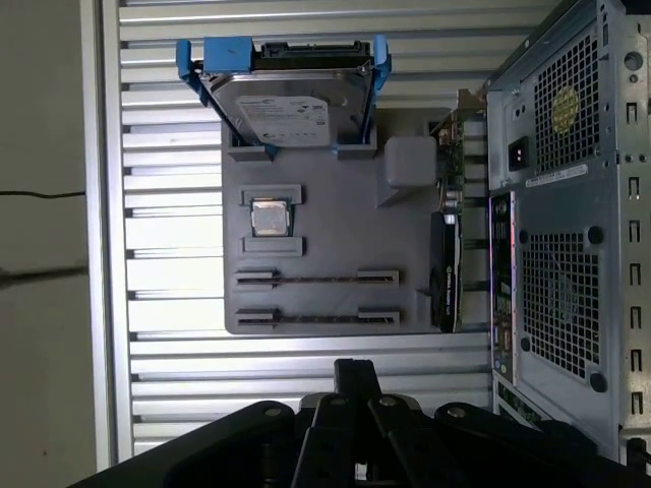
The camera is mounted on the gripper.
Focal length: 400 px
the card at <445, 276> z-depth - 297 mm
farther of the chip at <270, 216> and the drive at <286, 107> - the chip
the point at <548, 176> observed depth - 264 mm
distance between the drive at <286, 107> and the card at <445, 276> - 165 mm
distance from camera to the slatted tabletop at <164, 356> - 381 mm
